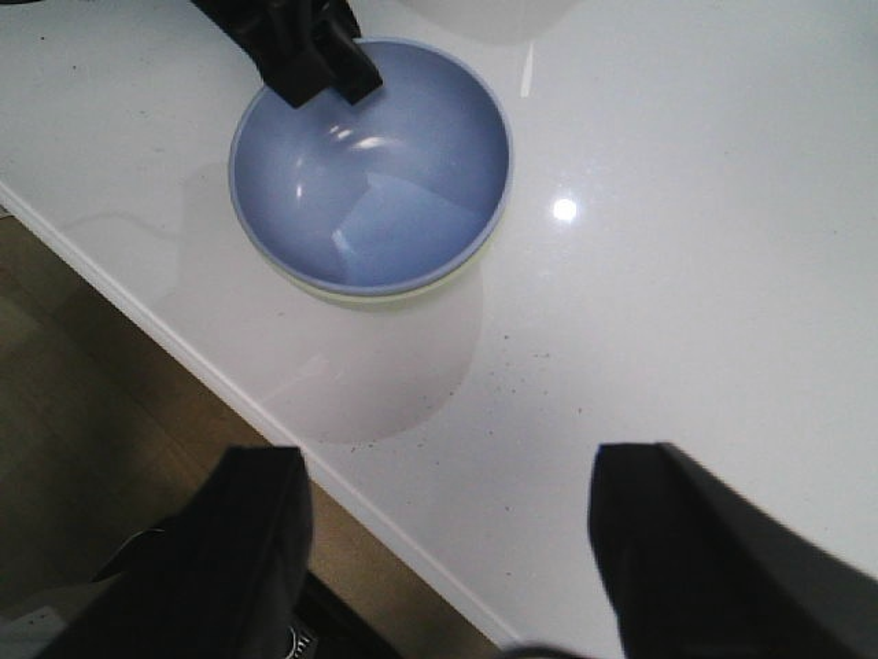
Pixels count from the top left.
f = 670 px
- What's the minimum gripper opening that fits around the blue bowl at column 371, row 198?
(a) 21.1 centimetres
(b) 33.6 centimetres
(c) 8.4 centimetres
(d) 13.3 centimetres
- d
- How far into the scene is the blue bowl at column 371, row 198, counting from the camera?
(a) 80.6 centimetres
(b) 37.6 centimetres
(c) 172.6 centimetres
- b
